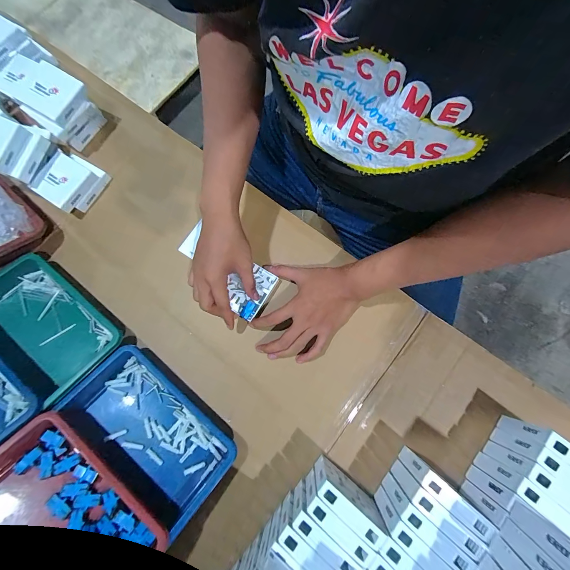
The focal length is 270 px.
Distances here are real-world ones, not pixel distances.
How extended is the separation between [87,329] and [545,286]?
160.0cm

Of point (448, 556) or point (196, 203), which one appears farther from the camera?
point (196, 203)

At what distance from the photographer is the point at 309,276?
0.42 metres

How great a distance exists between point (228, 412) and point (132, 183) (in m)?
0.45

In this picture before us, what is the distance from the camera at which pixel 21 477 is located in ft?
1.14

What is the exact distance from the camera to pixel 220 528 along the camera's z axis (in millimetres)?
387

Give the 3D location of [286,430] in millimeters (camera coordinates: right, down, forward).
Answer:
(2, 223, 421)

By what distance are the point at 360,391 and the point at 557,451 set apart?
8.91 inches

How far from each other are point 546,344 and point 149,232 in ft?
4.90

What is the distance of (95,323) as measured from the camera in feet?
1.50

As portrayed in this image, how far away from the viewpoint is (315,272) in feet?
1.38

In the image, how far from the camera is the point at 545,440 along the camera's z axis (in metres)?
0.32

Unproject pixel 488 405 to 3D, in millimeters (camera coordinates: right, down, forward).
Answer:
(300, 178, 403)

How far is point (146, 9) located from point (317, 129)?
1963 mm

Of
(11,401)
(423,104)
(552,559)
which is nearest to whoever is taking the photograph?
(423,104)

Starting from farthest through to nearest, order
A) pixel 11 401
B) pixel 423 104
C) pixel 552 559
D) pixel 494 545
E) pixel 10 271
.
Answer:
pixel 10 271, pixel 11 401, pixel 494 545, pixel 552 559, pixel 423 104

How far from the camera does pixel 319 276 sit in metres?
0.42

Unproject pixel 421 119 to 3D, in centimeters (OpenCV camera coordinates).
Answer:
(10.6, -12.9, 21.3)

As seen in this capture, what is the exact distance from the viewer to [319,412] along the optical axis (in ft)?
1.40

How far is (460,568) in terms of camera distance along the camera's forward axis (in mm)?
298

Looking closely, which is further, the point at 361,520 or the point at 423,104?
the point at 361,520

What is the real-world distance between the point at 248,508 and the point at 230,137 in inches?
20.45

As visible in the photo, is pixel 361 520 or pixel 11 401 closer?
pixel 361 520
